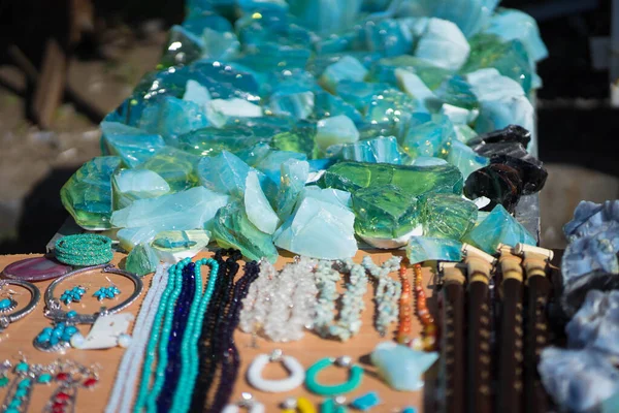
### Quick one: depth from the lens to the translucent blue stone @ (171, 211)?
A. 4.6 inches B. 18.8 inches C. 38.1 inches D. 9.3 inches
C. 38.1 inches

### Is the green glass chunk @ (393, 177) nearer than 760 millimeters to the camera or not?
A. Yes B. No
B. No

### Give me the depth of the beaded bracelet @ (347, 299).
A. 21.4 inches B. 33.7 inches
B. 33.7 inches

